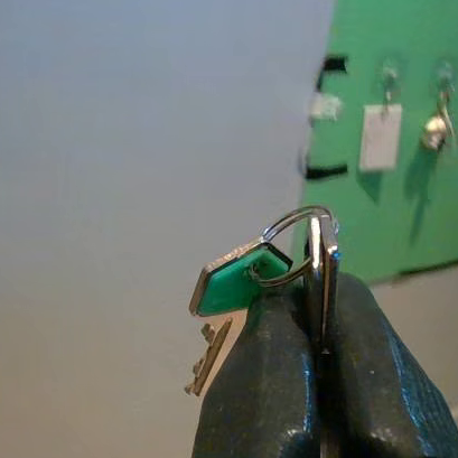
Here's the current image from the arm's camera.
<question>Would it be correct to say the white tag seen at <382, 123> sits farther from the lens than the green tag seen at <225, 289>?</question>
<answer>yes</answer>
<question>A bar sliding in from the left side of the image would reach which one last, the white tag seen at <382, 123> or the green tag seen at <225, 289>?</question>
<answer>the white tag</answer>
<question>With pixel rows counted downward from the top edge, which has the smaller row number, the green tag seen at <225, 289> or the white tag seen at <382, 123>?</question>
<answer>the white tag</answer>
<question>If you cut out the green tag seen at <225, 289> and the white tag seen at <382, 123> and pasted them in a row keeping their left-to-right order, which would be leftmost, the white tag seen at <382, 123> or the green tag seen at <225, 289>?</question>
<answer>the green tag</answer>
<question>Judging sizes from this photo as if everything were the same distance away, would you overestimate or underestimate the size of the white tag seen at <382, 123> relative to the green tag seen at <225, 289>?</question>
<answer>underestimate</answer>
